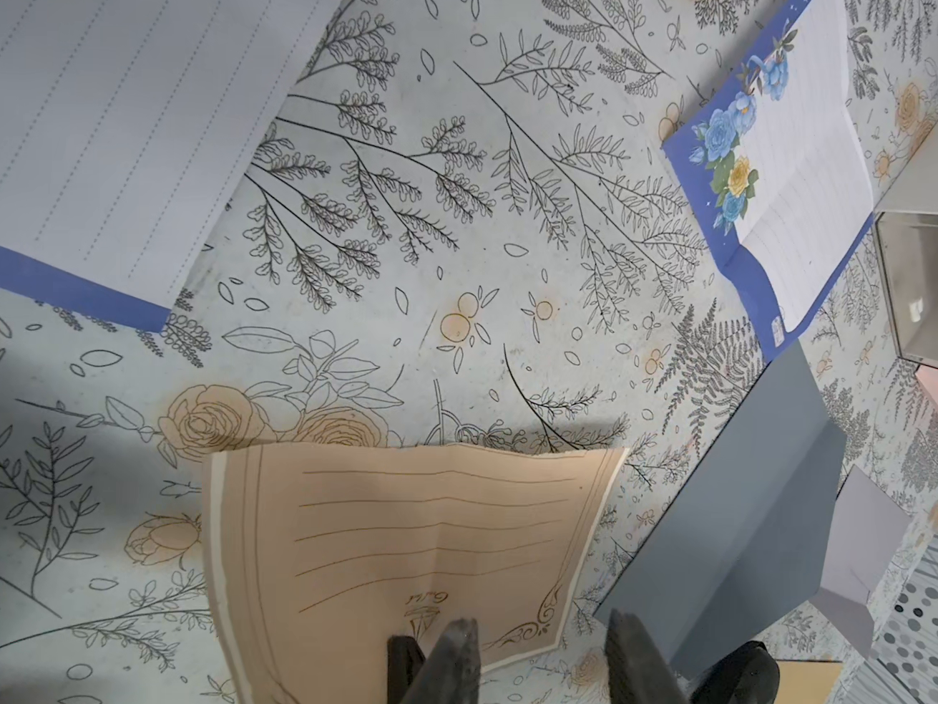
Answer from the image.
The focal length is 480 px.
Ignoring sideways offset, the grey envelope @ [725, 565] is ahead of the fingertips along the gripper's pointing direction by 19.8 centimetres.
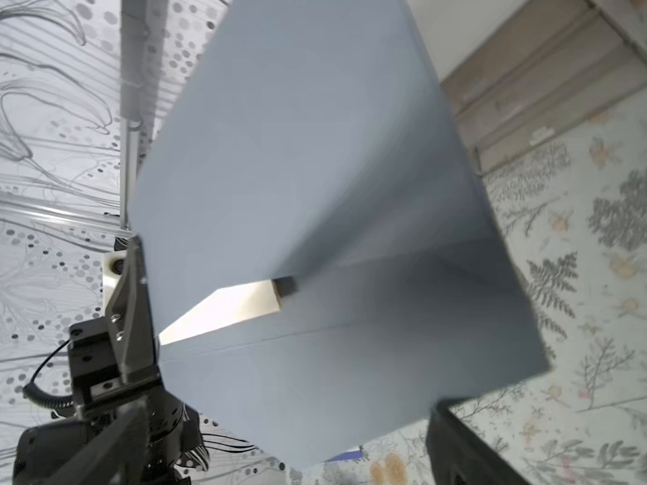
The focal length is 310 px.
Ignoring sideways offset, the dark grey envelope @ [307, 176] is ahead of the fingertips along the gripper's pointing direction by 4.0 centimetres.
